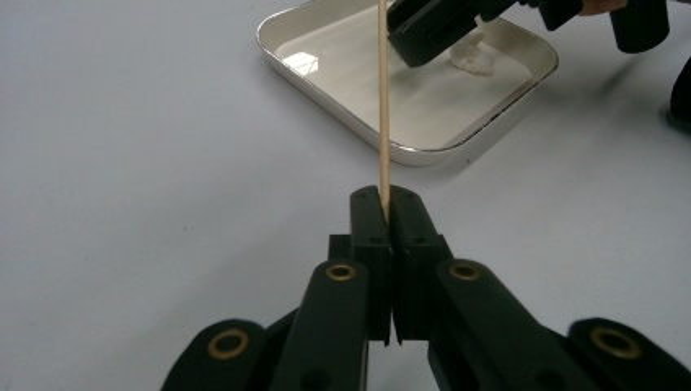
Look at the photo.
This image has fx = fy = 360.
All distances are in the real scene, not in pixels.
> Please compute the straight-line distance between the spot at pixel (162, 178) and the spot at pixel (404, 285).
Around 14.1 centimetres.
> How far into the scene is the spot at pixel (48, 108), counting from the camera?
Around 19.4 centimetres.
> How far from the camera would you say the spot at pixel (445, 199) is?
Around 17.2 centimetres.
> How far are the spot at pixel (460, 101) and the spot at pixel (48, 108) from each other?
Around 23.5 centimetres.
